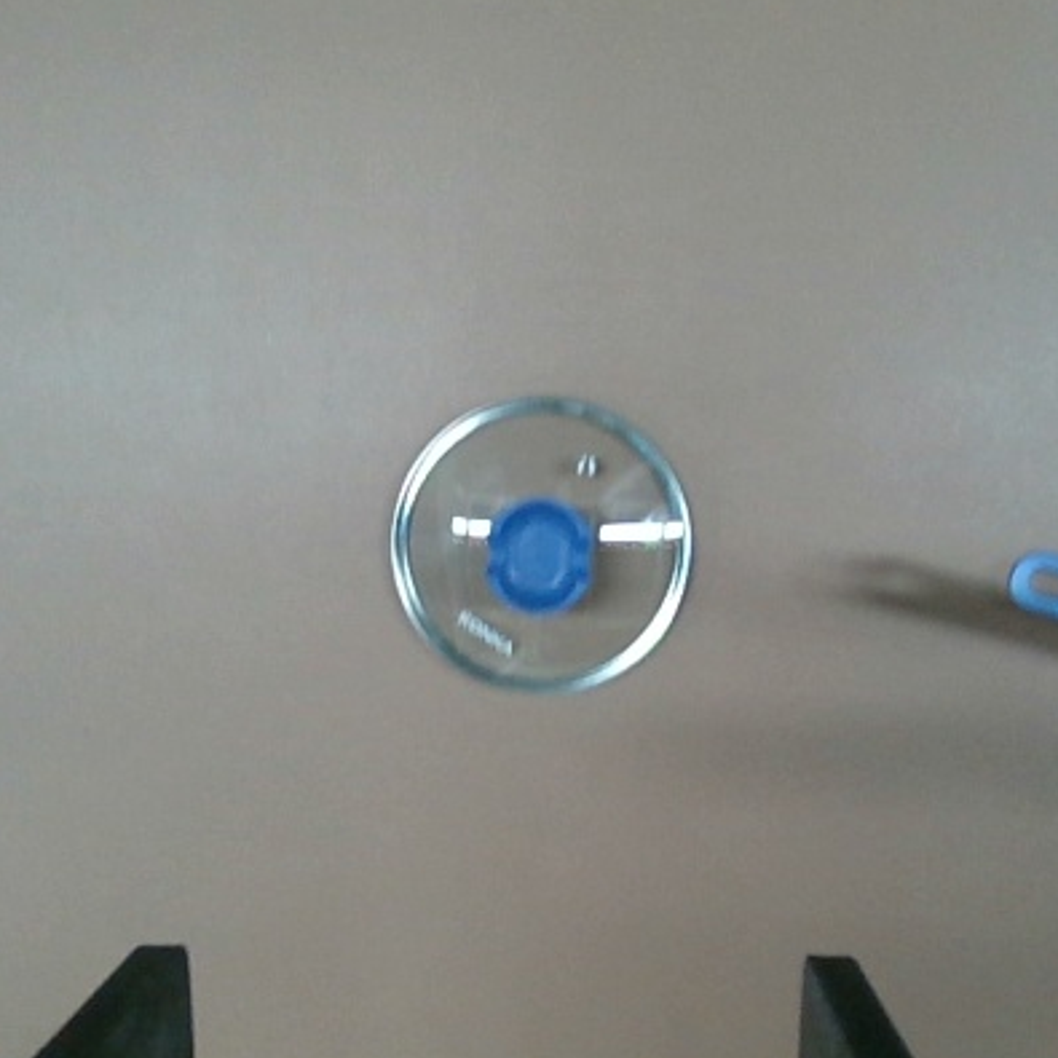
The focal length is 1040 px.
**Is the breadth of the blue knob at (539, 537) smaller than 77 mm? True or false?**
True.

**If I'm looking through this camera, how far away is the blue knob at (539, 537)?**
550 mm.

